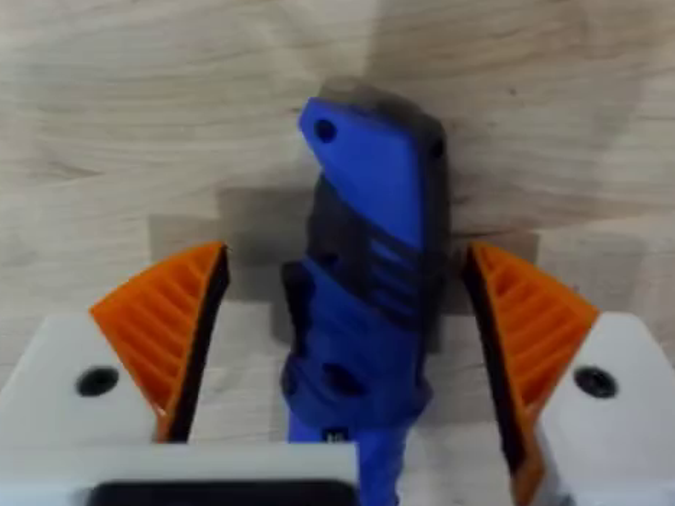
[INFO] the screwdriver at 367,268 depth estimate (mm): 167
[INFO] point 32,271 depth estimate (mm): 218
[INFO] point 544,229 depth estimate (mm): 202
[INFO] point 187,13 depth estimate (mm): 175
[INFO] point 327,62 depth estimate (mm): 180
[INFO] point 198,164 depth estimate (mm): 196
